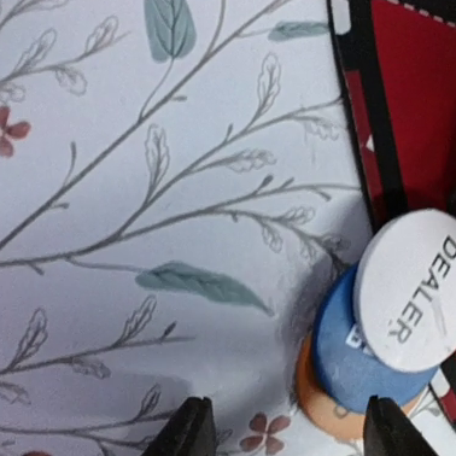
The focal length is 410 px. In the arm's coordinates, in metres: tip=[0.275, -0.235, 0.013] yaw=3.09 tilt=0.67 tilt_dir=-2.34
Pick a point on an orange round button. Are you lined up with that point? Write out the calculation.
Orange round button: pixel (316, 392)
Where the gripper would land if lowered vertically: (270, 399)
Error right in the image ≈ 0.012 m
Error up in the image ≈ 0.002 m
Image right, in the arm's axes = (cos(yaw), sin(yaw)) = (cos(3.09), sin(3.09)) = (-0.999, 0.052)
Image up, in the arm's axes = (-sin(yaw), cos(yaw)) = (-0.052, -0.999)
Move = error right * image right + error up * image up = 0.012 * (-0.999, 0.052) + 0.002 * (-0.052, -0.999) = (-0.012, -0.001) m
Target = tip + move = (0.275, -0.235) + (-0.012, -0.001) = (0.263, -0.236) m
Distance to move = sqrt((-0.012)^2 + (-0.001)^2) = 0.012 m
Lined up (within 0.02 m)? 0.012 < 0.02, so yes
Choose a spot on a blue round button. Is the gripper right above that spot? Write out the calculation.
Blue round button: pixel (355, 356)
Where the gripper would land if lowered vertically: (270, 399)
Error right in the image ≈ 0.021 m
Error up in the image ≈ 0.012 m
Image right, in the arm's axes = (cos(yaw), sin(yaw)) = (cos(3.09), sin(3.09)) = (-0.999, 0.052)
Image up, in the arm's axes = (-sin(yaw), cos(yaw)) = (-0.052, -0.999)
Move = error right * image right + error up * image up = 0.021 * (-0.999, 0.052) + 0.012 * (-0.052, -0.999) = (-0.022, -0.011) m
Target = tip + move = (0.275, -0.235) + (-0.022, -0.011) = (0.253, -0.246) m
Distance to move = sqrt((-0.022)^2 + (-0.011)^2) = 0.025 m
Lined up (within 0.02 m)? 0.025 >= 0.02, so no
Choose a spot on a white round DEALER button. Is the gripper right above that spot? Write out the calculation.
White round DEALER button: pixel (420, 290)
Where the gripper would land if lowered vertically: (270, 399)
Error right in the image ≈ 0.040 m
Error up in the image ≈ 0.029 m
Image right, in the arm's axes = (cos(yaw), sin(yaw)) = (cos(3.09), sin(3.09)) = (-0.999, 0.052)
Image up, in the arm's axes = (-sin(yaw), cos(yaw)) = (-0.052, -0.999)
Move = error right * image right + error up * image up = 0.040 * (-0.999, 0.052) + 0.029 * (-0.052, -0.999) = (-0.041, -0.027) m
Target = tip + move = (0.275, -0.235) + (-0.041, -0.027) = (0.234, -0.262) m
Distance to move = sqrt((-0.041)^2 + (-0.027)^2) = 0.049 m
Lined up (within 0.02 m)? 0.049 >= 0.02, so no
